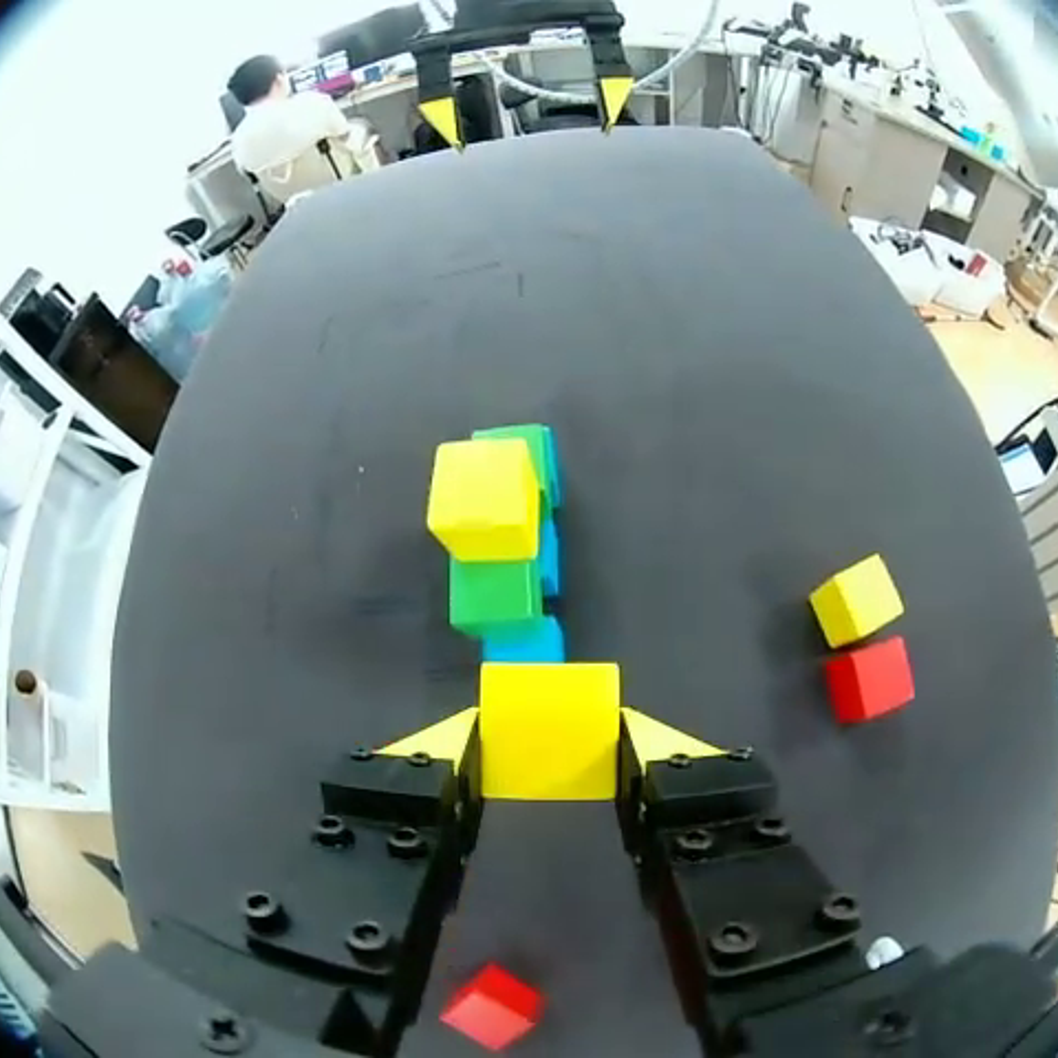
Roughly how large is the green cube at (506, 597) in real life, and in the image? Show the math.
Actual span ≈ 3.2 cm
Endpoints: (450, 597), (541, 597)
Span in the image = 541 − 450 = 91 px
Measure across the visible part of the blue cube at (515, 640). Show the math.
Actual span ≈ 3.2 cm
Endpoints: (483, 640), (563, 640)
Span in the image = 563 − 483 = 80 px
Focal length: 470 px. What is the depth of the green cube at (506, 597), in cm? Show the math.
Depth = focal length × actual span ÷ span in the image = 470 × 3.2 ÷ 91 = 16.5 cm
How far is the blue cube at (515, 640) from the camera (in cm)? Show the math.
Depth = focal length × actual span ÷ span in the image = 470 × 3.2 ÷ 80 = 18.8 cm
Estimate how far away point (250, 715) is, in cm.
21.1
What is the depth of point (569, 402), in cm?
26.5
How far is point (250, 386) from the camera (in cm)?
31.4
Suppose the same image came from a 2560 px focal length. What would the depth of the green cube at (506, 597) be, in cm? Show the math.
Depth = focal length × actual span ÷ span in the image = 2560 × 3.2 ÷ 91 = 90.0 cm
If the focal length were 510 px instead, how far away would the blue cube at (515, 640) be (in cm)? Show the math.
Depth = focal length × actual span ÷ span in the image = 510 × 3.2 ÷ 80 = 20.4 cm
